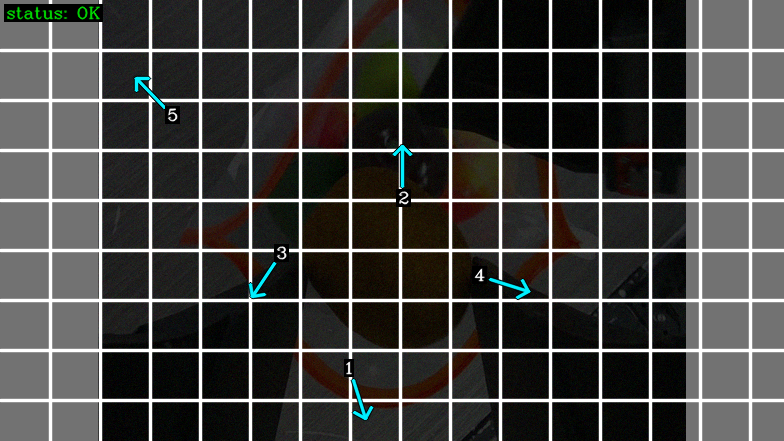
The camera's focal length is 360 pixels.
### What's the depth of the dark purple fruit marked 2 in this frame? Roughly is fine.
20 cm

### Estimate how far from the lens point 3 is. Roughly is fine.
10 cm

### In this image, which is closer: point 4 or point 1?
point 4

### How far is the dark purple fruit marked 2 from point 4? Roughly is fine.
12 cm

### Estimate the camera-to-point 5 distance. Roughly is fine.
32 cm

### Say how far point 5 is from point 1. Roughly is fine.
38 cm

